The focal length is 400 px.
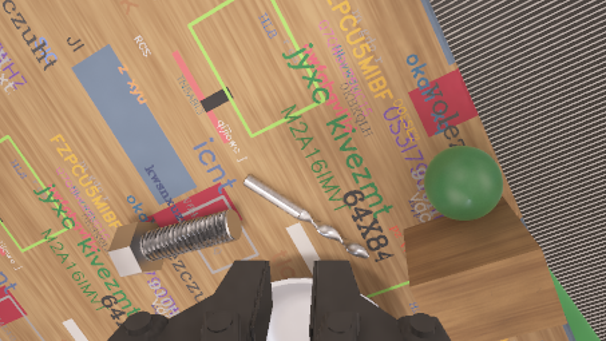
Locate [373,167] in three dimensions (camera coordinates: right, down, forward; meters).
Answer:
(0.043, -0.002, 0.235)

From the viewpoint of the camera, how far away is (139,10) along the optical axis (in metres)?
0.230

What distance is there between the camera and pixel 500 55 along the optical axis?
1.033 metres

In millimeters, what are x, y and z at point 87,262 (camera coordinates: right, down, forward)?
(-154, 66, 299)

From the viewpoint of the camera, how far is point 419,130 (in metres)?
0.223

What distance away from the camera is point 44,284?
1.027 ft

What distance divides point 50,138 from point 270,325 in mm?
193

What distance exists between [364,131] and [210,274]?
0.147m

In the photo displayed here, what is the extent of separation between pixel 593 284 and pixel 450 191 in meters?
1.343

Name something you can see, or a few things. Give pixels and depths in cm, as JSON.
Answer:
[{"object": "bolt", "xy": [169, 241], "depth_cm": 25.0}, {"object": "block", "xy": [482, 277], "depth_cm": 18.3}, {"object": "ball", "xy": [463, 182], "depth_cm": 19.0}]

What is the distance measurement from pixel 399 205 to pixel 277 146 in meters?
0.082

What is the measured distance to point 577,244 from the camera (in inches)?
45.91

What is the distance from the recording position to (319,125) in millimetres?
233

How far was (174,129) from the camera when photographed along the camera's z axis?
0.823 ft

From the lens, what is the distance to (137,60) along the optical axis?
0.240 metres
